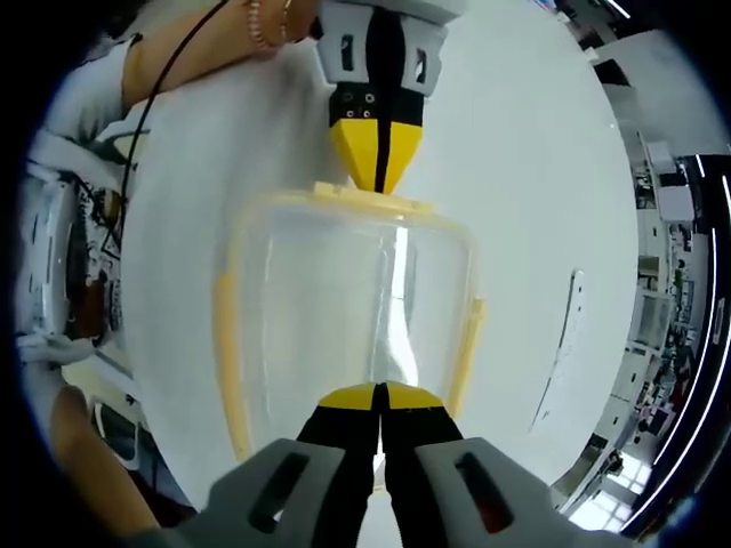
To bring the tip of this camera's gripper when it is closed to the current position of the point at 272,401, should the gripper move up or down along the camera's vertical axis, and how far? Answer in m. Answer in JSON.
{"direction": "down", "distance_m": 0.054}

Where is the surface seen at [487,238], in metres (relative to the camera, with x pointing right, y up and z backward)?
(0.112, 0.041, -0.226)

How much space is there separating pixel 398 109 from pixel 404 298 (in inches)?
5.81

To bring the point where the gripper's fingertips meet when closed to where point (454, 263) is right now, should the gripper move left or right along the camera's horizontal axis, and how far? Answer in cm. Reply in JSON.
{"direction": "right", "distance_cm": 6.0}

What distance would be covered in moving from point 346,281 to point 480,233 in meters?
0.140

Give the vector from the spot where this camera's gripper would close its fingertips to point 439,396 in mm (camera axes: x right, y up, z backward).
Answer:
(53, -70, -98)

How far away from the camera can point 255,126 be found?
15.7cm

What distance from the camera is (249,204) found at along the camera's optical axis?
0.164 metres

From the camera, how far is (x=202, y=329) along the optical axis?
15.8 centimetres

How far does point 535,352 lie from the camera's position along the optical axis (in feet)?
0.878

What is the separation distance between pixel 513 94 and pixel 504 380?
406 millimetres

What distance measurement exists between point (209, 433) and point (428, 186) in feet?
1.070

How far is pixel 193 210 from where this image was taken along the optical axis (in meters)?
0.149

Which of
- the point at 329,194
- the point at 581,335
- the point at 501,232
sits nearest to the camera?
the point at 329,194

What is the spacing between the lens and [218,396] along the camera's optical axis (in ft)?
0.537

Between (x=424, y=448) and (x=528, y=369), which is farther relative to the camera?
(x=528, y=369)

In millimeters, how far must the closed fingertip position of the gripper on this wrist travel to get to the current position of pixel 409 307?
87

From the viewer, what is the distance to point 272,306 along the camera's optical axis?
0.574 feet

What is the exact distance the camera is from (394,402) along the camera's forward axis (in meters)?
0.088

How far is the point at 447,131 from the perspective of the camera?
20.7cm

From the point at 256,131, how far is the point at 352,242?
0.131 m

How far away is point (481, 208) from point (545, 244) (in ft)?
0.399

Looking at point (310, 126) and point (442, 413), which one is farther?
point (310, 126)

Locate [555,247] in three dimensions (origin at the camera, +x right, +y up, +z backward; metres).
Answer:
(0.246, 0.043, -0.266)

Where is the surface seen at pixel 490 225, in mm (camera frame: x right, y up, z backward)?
(117, 55, -227)

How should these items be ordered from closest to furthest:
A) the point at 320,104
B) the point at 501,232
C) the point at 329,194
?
the point at 329,194 → the point at 320,104 → the point at 501,232

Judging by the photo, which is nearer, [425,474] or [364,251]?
[425,474]
